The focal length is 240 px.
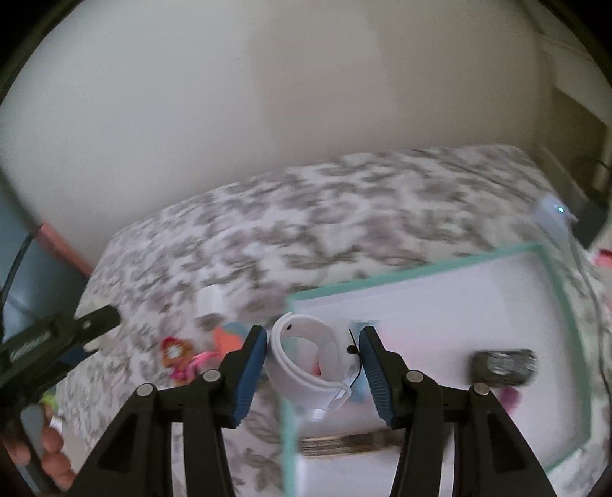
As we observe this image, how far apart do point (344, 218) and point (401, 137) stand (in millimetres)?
246

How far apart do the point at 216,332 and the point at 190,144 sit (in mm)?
447

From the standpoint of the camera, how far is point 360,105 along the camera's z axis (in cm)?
35.1

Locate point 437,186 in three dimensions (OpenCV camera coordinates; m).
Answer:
(0.184, -0.120, 0.291)

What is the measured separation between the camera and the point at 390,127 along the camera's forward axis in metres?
0.375

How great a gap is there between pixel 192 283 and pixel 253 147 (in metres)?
0.308

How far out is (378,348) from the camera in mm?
92

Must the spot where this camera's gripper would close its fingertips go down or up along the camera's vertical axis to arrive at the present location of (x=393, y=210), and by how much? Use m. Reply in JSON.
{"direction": "up", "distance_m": 0.112}

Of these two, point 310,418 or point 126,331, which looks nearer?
point 310,418

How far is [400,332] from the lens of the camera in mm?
204

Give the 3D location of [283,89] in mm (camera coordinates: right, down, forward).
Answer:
(-50, -333, 340)

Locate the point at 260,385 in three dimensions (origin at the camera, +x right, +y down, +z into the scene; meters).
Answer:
(-0.052, 0.121, 0.221)

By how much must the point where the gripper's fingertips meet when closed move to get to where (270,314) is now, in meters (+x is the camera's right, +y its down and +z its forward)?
(-0.047, 0.014, 0.136)

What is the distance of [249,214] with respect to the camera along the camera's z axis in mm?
388

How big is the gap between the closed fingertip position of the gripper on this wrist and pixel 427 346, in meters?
0.125

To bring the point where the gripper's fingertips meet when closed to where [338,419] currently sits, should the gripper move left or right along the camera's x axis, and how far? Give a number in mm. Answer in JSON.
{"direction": "right", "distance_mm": 24}

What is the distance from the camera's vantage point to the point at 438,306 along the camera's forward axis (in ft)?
0.667

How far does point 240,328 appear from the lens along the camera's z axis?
0.249 m

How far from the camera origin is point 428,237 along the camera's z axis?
253mm

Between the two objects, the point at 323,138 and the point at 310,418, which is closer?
the point at 310,418

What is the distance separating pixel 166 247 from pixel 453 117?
2.128 ft

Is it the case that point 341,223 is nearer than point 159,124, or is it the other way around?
point 341,223

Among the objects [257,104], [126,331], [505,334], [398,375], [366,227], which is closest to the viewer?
[398,375]

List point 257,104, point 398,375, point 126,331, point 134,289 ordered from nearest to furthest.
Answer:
point 398,375 < point 126,331 < point 257,104 < point 134,289

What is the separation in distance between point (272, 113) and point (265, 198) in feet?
0.588

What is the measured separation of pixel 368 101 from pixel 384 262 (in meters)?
0.313

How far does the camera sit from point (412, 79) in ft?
0.946
